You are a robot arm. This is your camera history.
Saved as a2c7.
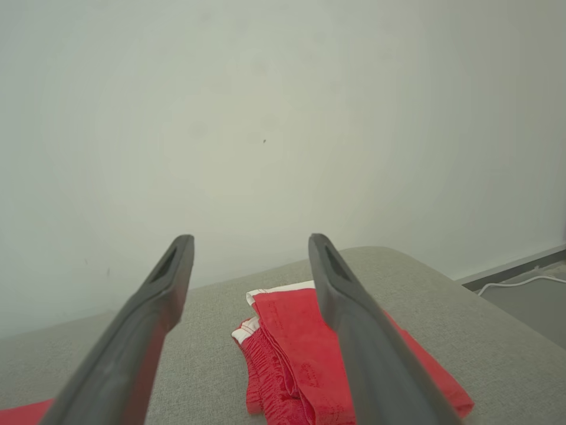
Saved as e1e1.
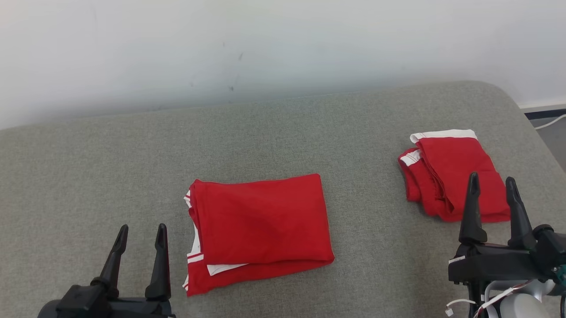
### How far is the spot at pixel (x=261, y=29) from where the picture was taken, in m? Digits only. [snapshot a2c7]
0.519

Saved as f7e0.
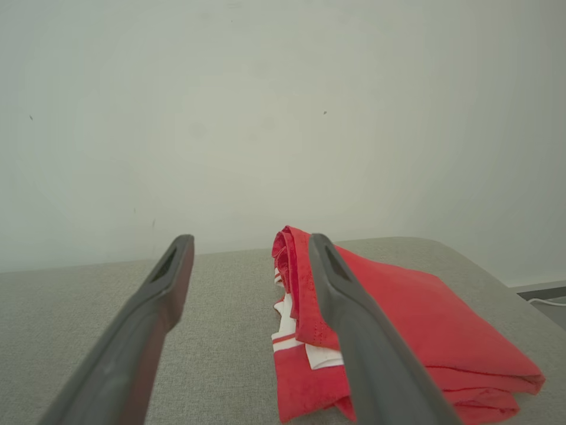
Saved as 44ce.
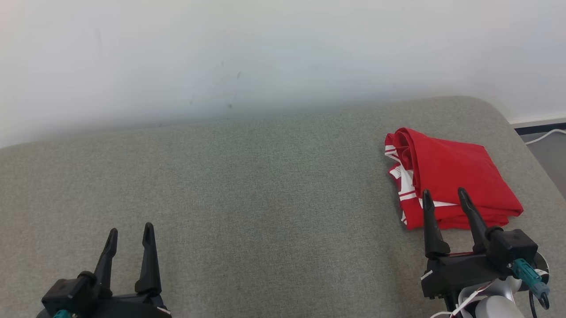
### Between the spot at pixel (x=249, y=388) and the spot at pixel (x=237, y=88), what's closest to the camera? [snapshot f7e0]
spot at pixel (x=249, y=388)

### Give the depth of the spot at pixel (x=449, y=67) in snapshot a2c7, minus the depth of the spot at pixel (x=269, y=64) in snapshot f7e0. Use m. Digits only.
0.125

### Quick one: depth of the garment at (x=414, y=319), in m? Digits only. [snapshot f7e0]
0.237

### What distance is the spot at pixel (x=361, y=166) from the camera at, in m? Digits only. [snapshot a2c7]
0.645

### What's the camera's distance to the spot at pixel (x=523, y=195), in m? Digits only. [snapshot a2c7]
0.801

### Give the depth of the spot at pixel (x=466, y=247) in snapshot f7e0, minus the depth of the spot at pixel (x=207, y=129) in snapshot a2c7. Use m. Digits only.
0.169

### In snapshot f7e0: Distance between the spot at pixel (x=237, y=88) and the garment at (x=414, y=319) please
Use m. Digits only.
0.462

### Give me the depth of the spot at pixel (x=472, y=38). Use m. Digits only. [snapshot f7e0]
0.542

